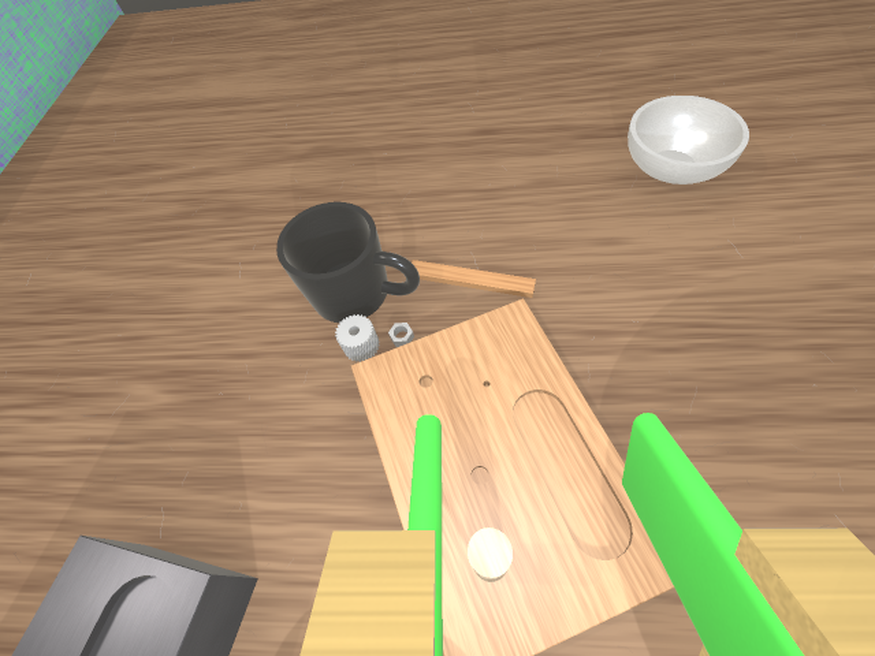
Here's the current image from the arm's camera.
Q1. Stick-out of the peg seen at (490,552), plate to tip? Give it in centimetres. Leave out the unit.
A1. 6.4

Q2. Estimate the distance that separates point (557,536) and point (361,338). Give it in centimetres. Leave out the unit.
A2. 17.8

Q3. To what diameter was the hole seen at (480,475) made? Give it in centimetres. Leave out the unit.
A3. 1.1

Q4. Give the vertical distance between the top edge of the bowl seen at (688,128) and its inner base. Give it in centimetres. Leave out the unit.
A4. 3.6

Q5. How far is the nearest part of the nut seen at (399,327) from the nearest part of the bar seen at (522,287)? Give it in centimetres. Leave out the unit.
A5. 4.7

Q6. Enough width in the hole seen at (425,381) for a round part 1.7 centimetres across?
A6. No.

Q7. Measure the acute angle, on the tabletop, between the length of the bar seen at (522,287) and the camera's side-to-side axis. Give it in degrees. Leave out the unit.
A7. 16

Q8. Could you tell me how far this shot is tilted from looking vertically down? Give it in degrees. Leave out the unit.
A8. 31

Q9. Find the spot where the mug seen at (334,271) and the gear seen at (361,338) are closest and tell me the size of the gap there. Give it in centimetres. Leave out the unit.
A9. 0.7

